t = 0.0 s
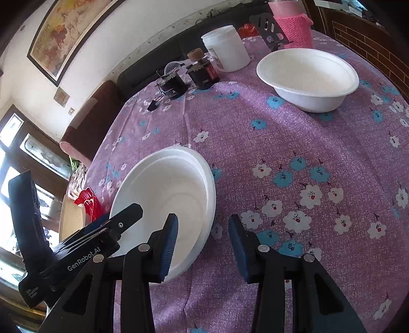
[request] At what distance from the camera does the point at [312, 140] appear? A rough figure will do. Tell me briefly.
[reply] It's roughly 14 centimeters from the lens.
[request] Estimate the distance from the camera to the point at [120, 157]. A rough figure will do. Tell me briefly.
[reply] Looks like 36 centimeters.
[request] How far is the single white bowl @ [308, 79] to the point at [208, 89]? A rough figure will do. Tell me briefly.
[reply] I'd say 21 centimeters.
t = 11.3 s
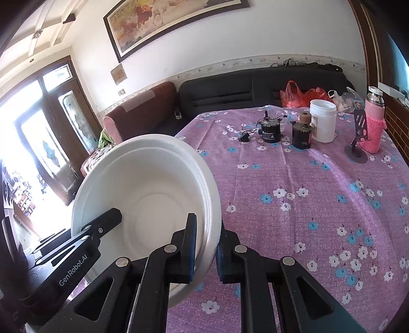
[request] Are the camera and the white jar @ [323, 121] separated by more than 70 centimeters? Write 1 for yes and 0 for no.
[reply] 0
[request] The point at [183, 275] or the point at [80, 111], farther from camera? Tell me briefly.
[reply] The point at [80, 111], it's more distant.
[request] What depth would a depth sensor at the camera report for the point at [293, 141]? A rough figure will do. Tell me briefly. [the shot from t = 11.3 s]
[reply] The point at [293, 141] sits about 36 centimeters away.
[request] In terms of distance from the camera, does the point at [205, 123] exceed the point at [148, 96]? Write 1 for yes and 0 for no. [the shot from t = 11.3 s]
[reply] 0
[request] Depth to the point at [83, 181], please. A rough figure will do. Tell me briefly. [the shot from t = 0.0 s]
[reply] About 157 centimeters.
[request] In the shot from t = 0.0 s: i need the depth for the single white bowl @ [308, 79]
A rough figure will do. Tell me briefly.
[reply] Depth: 17 centimeters.
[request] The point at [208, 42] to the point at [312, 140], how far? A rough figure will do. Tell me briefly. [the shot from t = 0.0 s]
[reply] Close to 29 centimeters.
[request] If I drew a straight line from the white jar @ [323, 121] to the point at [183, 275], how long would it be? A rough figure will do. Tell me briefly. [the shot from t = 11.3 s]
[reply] ~45 centimeters
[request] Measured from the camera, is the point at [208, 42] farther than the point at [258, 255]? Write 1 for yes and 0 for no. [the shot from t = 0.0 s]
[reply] 1
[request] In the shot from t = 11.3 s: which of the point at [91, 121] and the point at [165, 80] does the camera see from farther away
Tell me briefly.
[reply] The point at [91, 121] is the more distant one.
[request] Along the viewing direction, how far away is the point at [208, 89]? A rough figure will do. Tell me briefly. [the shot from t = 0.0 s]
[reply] The camera is 31 centimeters from the point at [208, 89].
